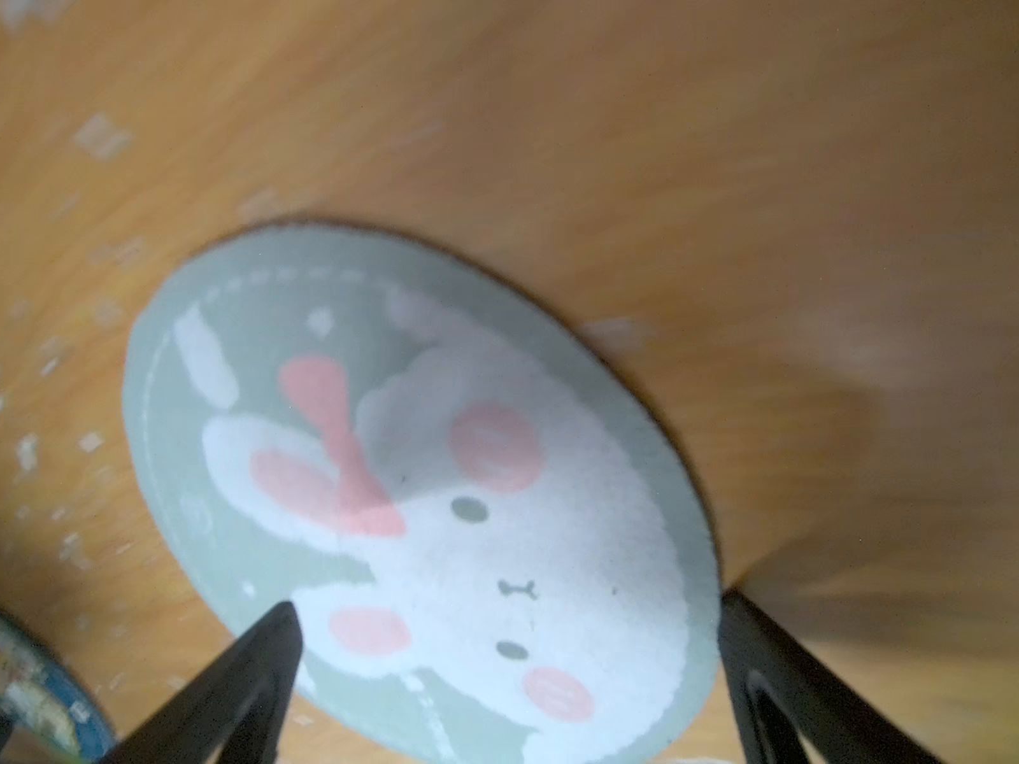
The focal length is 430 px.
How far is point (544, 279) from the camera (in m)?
0.076
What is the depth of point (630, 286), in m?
0.072
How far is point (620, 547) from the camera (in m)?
0.091
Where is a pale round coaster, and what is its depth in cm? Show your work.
Position in the image: (397, 459)
Edge pixels: (172, 275), (680, 733)
Size in the image = √((680 − 172)² + (733 − 275)²) = 684 px
Real size ≈ 16.4 cm
Distance = focal length × real size ÷ size in the image = 430 × 16.4 ÷ 684 = 10.3 cm
